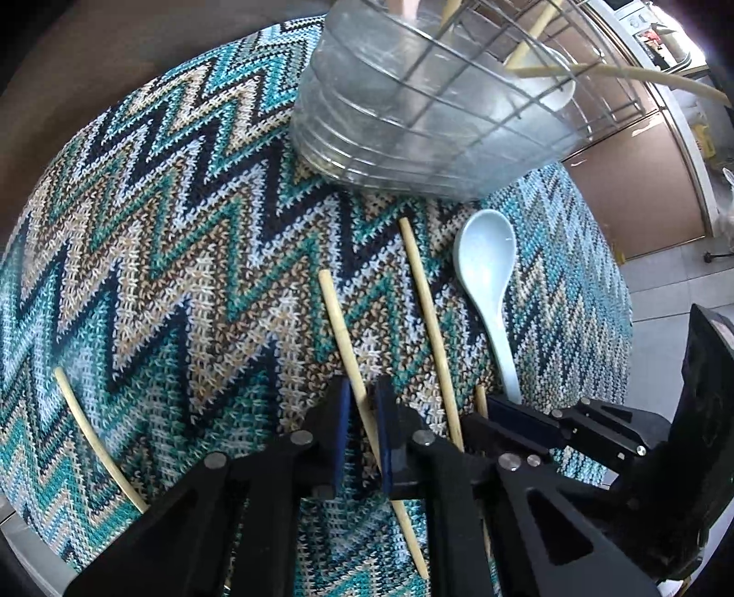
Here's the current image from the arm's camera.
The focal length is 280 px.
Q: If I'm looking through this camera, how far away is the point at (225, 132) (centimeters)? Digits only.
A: 10.3
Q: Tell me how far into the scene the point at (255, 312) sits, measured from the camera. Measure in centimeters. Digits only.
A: 10.1
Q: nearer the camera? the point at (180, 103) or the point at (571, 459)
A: point at (180, 103)
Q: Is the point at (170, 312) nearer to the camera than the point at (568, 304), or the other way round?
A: point at (170, 312)
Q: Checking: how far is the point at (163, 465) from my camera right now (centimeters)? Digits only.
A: 7.6
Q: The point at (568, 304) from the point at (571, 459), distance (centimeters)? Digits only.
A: 13.9
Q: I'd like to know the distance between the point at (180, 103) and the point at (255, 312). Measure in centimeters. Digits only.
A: 12.2
